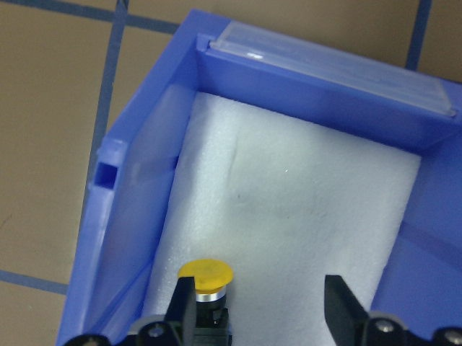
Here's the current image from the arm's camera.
**Question:** How far does the TCP still need to travel forward to reach the level of the yellow button in millimeters?
**Answer:** 71

**Question:** With depth held fixed, what translation aligns the gripper with the blue bin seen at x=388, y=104 in millimeters? Use signs: + is right and up.
**Answer:** [+85, +95]

**Question:** If the hand keeps moving straight where it points, how far until the fingertips are level with the blue bin in millimeters?
**Answer:** 61

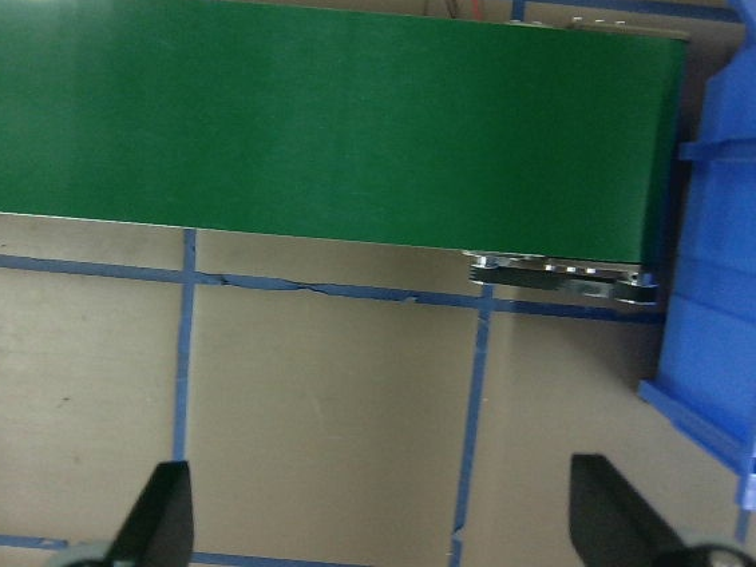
**Question:** How far does the TCP still need to travel forward to reach the level of the blue bin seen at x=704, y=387 in millimeters?
**Answer:** 271

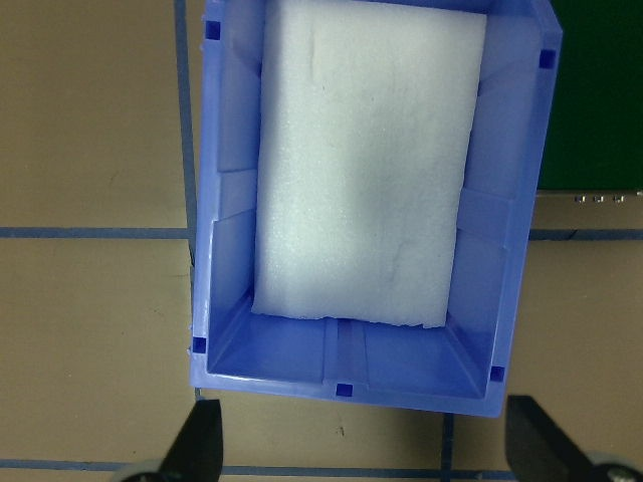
**Question:** How far does the TCP still need to travel forward to reach the level of the blue bin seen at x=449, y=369 in millimeters?
**Answer:** 173

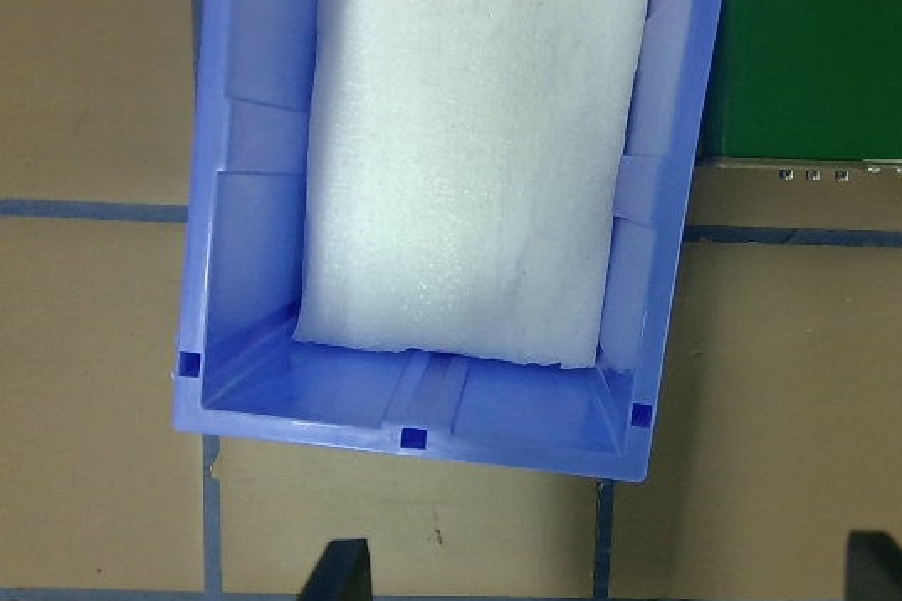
**Question:** How far does the TCP still need to travel forward to reach the level of the blue bin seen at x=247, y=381 in millimeters?
**Answer:** 197

